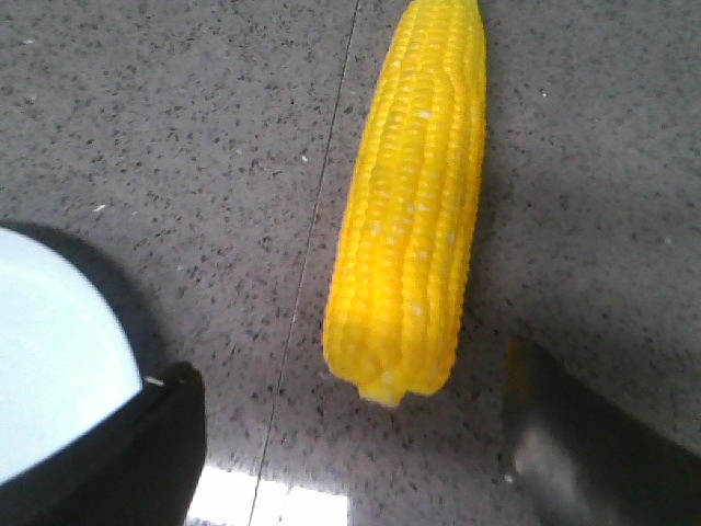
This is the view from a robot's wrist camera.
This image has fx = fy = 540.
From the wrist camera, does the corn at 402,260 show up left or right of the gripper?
Right.
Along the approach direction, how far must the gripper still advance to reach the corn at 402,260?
0.071 meters.
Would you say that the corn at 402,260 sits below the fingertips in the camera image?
No.
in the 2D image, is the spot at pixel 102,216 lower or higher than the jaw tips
Higher.
